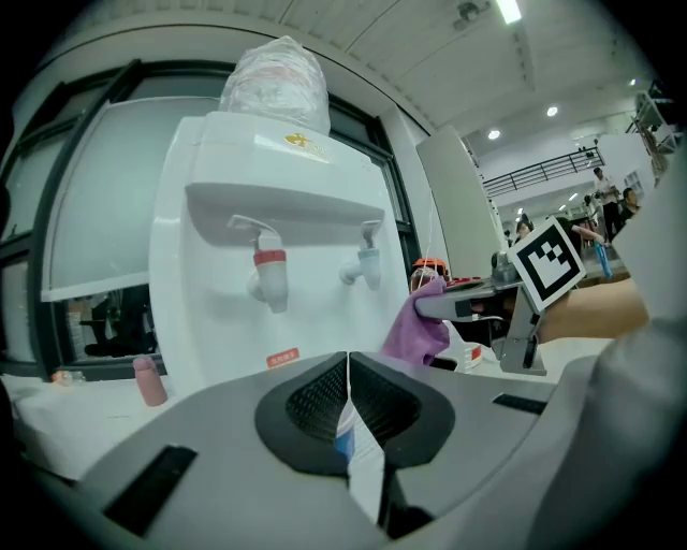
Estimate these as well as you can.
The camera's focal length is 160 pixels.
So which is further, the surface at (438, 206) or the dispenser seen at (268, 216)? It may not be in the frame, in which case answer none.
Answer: the surface at (438, 206)
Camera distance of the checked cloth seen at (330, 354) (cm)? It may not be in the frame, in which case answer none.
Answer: none
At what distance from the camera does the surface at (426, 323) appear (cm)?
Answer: 20.4 cm
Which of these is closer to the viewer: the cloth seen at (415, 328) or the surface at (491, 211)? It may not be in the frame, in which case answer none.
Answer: the cloth seen at (415, 328)
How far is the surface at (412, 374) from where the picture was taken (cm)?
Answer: 7.0 cm
